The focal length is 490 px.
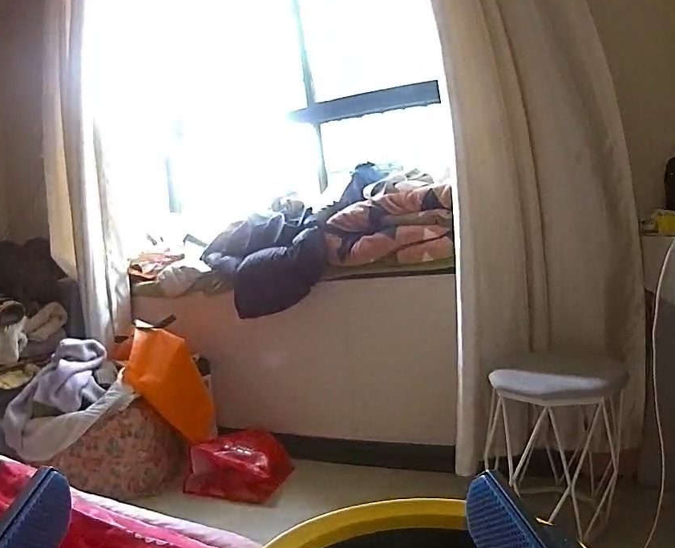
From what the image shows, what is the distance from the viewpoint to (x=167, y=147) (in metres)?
2.522

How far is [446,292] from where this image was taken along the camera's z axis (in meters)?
1.429

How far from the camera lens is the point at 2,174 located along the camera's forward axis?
2352 mm

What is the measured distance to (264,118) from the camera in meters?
2.411

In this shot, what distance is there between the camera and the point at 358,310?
154.4 cm

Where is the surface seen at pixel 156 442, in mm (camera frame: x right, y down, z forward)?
(-594, 554, 1481)

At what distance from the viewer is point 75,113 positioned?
5.859 feet

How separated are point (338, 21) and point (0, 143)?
2.025 metres

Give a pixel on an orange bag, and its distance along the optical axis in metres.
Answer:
(169,390), 1.517 metres

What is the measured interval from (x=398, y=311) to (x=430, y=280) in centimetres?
14.0

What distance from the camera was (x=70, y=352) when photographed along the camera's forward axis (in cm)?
148.1

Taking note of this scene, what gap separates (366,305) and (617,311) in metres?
0.758

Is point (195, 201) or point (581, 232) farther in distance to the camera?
point (195, 201)

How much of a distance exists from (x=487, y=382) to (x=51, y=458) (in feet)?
4.323

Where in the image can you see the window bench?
(337,326)

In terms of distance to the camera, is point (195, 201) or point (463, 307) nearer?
point (463, 307)

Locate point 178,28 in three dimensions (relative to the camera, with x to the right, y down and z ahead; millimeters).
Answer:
(-892, -1512, 2593)

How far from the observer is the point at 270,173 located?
2.412 m

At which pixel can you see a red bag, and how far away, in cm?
(241, 462), 144.8 cm

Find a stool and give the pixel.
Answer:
(554, 422)

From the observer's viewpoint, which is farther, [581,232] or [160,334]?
[160,334]
